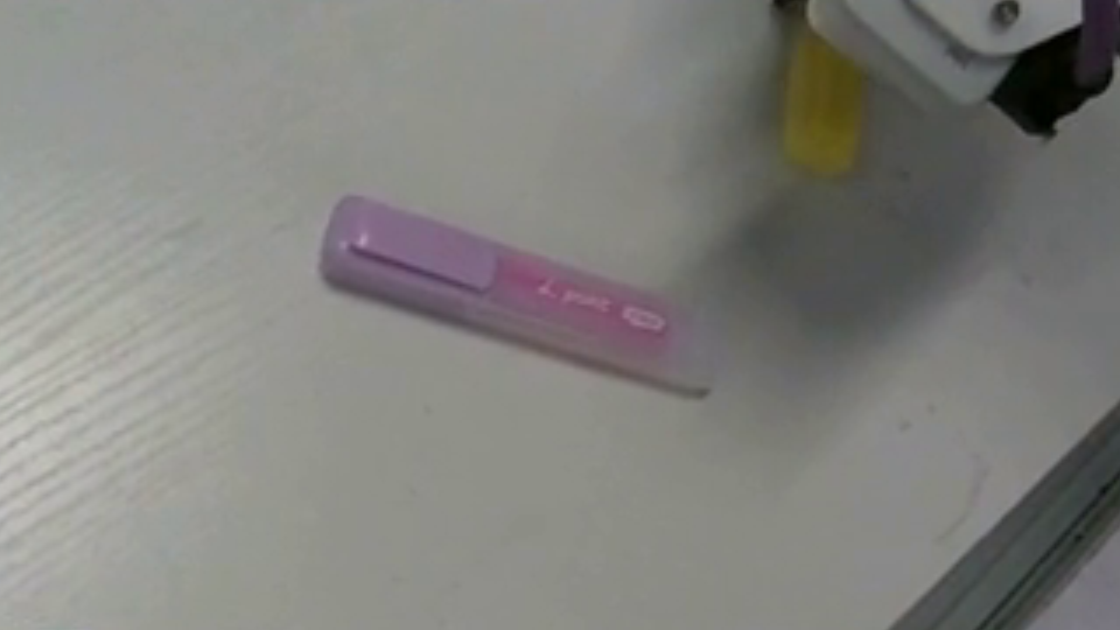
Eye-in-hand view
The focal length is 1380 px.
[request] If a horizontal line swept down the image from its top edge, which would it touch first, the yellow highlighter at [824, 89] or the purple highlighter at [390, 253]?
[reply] the yellow highlighter
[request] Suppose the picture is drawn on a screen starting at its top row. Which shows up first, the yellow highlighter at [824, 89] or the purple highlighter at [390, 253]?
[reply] the yellow highlighter
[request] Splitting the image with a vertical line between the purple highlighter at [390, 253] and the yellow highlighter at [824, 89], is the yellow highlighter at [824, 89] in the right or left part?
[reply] right
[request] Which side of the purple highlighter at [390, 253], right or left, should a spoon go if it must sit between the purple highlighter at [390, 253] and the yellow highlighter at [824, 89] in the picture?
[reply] right
